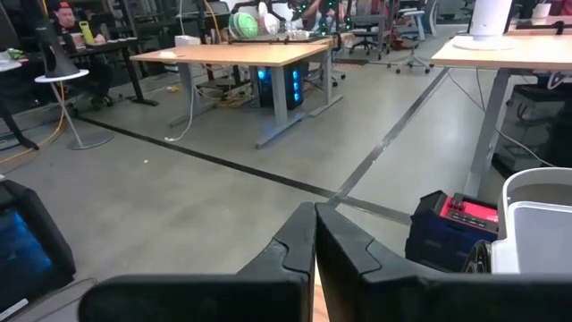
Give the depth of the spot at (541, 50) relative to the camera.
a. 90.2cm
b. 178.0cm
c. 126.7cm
c
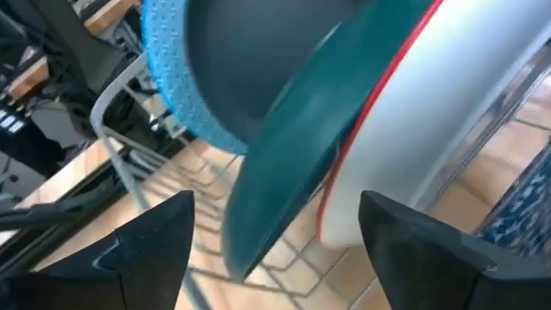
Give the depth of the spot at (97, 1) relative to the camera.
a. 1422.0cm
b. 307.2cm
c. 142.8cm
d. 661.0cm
c
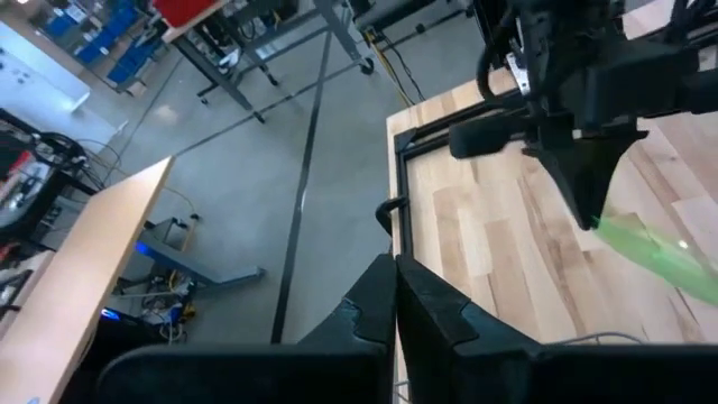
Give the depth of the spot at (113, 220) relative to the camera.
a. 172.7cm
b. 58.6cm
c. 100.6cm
a
